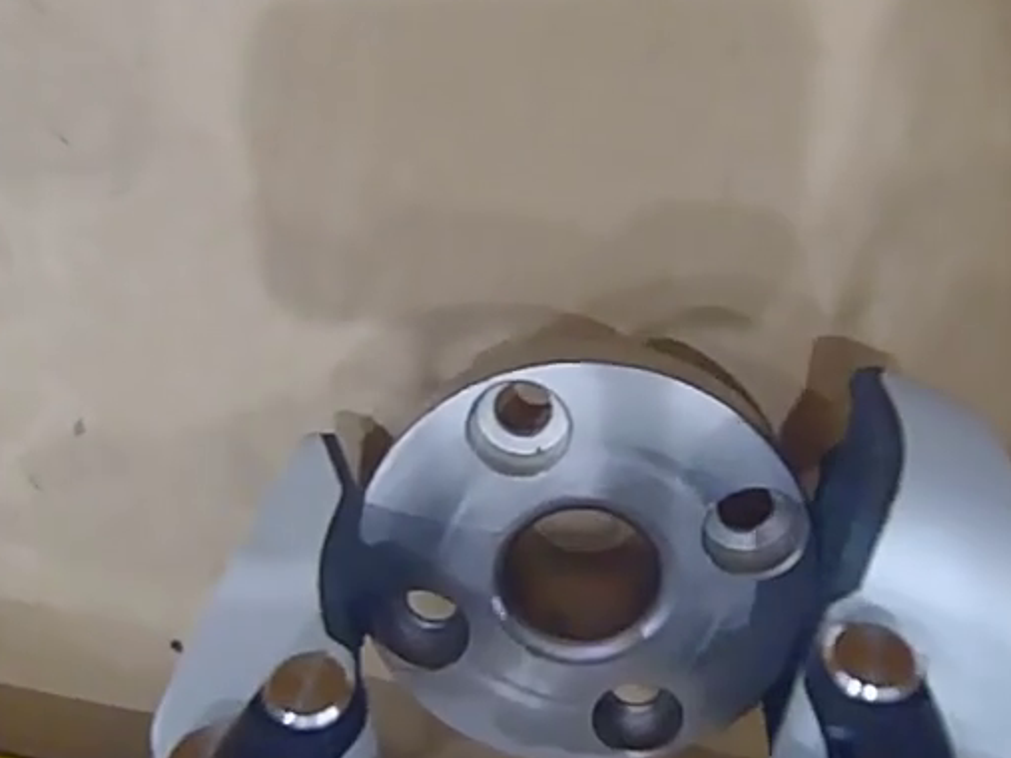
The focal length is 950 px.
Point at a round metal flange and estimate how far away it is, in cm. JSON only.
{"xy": [581, 577], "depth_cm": 11.4}
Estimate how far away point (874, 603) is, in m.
0.081
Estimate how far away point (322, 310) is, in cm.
12.6
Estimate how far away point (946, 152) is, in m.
0.114
